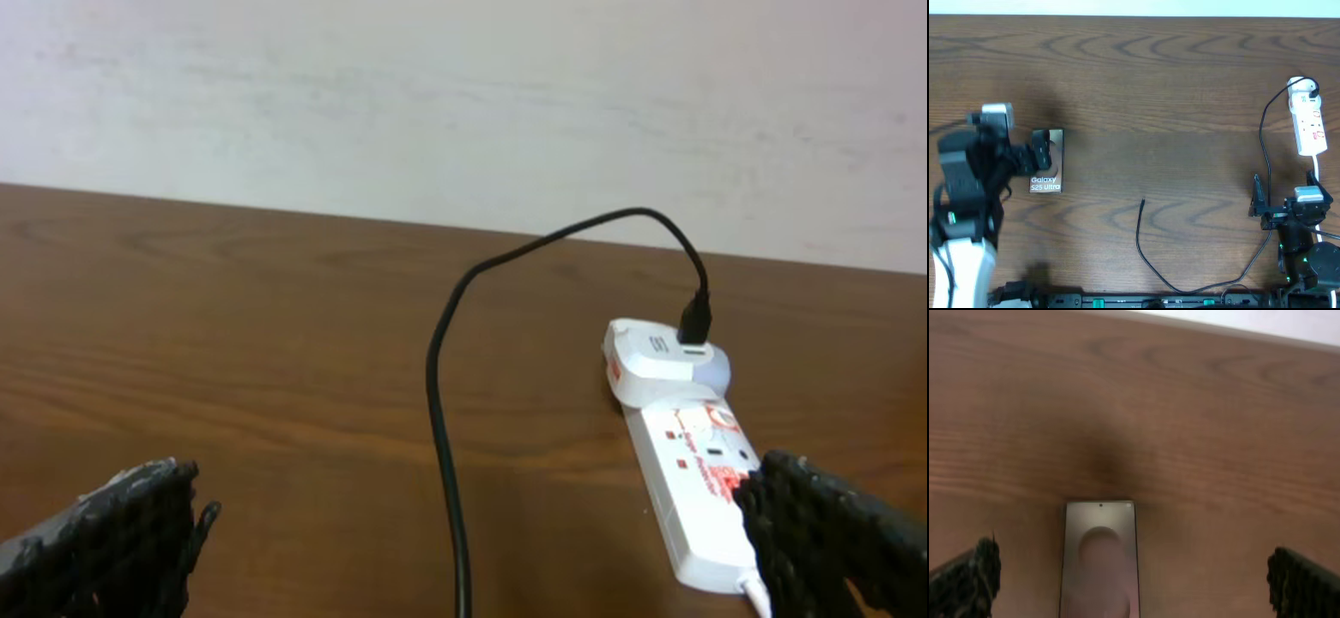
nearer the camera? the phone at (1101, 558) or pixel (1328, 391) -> phone at (1101, 558)
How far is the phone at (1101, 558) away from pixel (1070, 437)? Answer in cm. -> 15.1
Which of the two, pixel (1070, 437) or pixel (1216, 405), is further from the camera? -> pixel (1216, 405)
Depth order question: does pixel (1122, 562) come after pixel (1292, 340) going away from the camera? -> No.
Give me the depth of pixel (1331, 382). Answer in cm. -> 49.3
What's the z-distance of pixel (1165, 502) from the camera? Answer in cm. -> 33.3
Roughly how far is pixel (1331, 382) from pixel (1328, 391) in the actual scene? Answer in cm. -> 2.5
